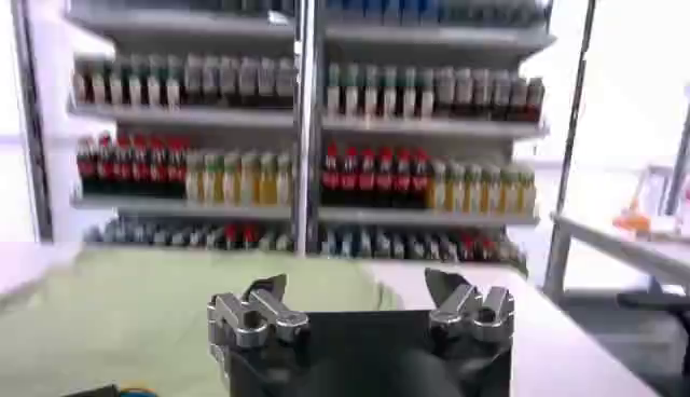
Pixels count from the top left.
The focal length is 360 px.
Has pixel (110, 367) got more than 50 centimeters of space between it and the camera? Answer yes or no.
Answer:
No
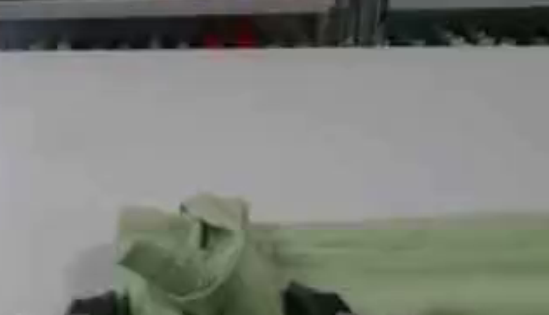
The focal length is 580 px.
Has pixel (56, 225) got more than 12 centimeters of space between it and the camera? Answer yes or no.
Answer:
Yes
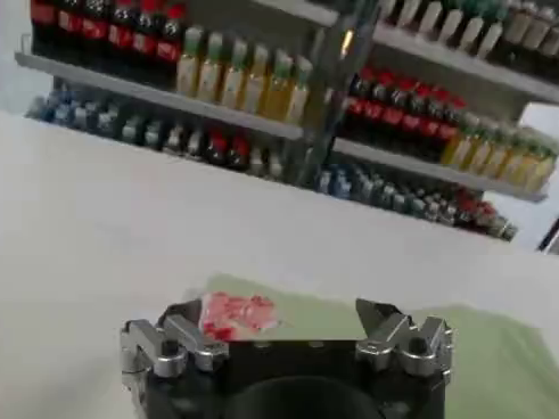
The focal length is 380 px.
Has pixel (43, 272) got more than 10 centimeters of space between it and the camera? Answer yes or no.
Answer:
Yes
